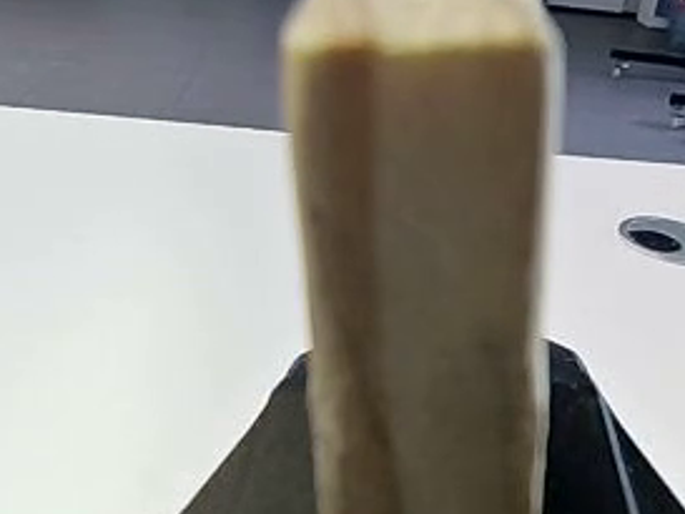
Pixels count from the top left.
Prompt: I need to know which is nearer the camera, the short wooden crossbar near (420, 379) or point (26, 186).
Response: The short wooden crossbar near (420, 379).

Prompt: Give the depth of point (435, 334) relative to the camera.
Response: 5.0 cm.

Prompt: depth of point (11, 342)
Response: 28.2 cm.

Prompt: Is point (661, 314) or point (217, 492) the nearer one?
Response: Point (217, 492).

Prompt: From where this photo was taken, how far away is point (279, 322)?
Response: 30.3 cm.

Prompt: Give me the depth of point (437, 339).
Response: 5.1 cm.

